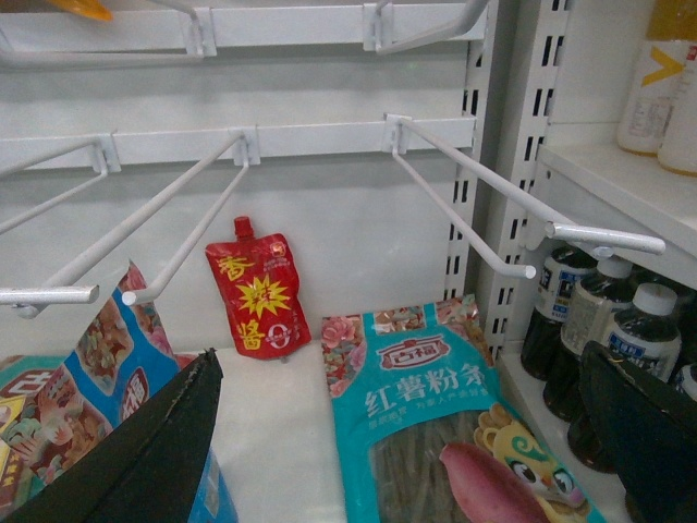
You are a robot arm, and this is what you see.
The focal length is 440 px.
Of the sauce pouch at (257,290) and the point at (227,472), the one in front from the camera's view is the point at (227,472).
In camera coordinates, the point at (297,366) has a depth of 527 mm.
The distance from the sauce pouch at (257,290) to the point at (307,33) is 273 mm.
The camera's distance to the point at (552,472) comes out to 366 mm.
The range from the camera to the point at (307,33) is 369 mm.
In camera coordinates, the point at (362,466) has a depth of 386 mm.
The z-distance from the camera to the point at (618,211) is 360 mm.
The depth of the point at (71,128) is 404 mm.
